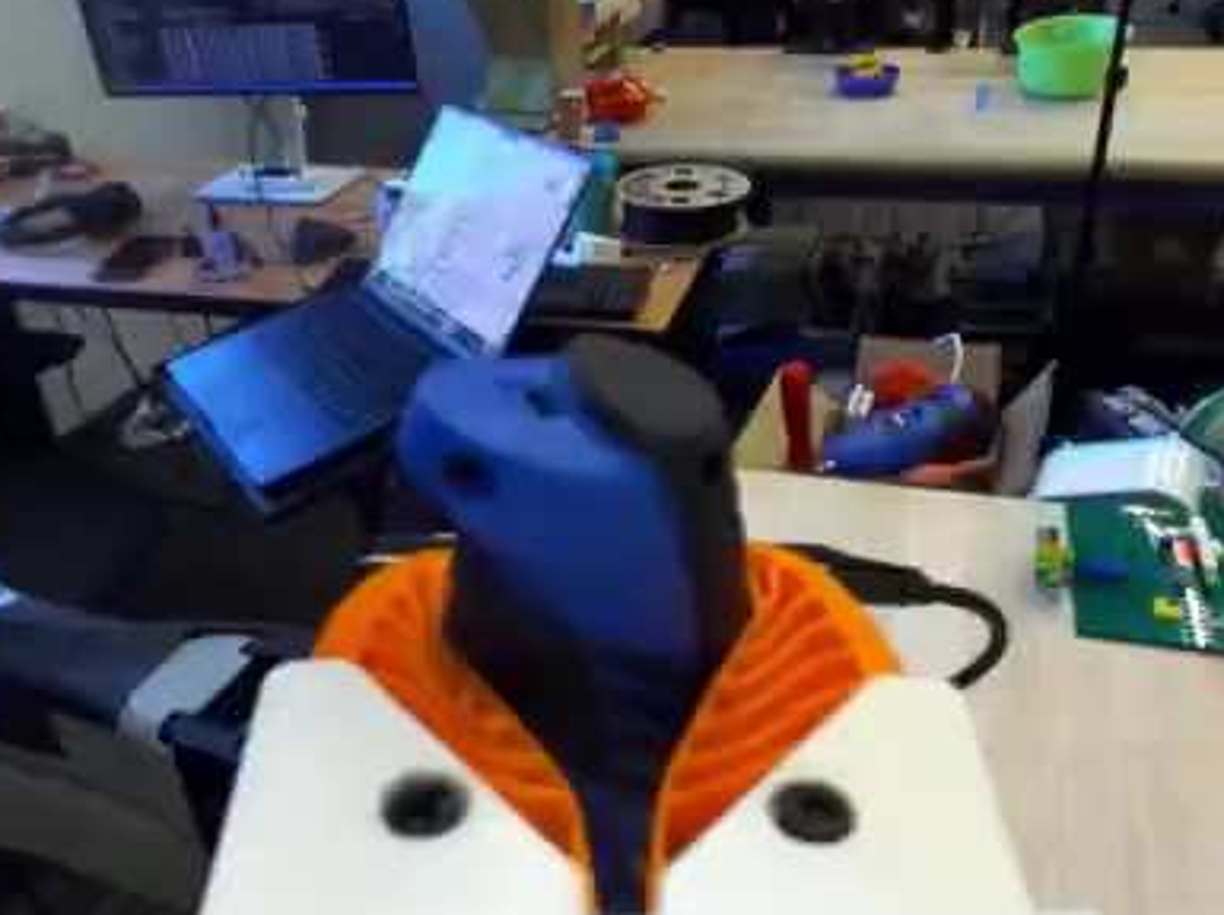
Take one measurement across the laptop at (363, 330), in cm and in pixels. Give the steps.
Physical size ~ 42.2 cm
Endpoints: (222, 461), (560, 148)
Size in pixels = sqrt((560 - 222)**2 + (461 - 148)**2) = 461 px
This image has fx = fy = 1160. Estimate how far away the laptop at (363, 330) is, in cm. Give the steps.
Distance from the camera = focal length * physical size / size in pixels = 1160 * 42.2 / 461 = 106.2 cm
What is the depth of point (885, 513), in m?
0.832
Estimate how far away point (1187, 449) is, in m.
0.869
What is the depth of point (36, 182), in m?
2.169
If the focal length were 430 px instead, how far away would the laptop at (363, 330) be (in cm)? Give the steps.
Distance from the camera = focal length * physical size / size in pixels = 430 * 42.2 / 461 = 39.4 cm
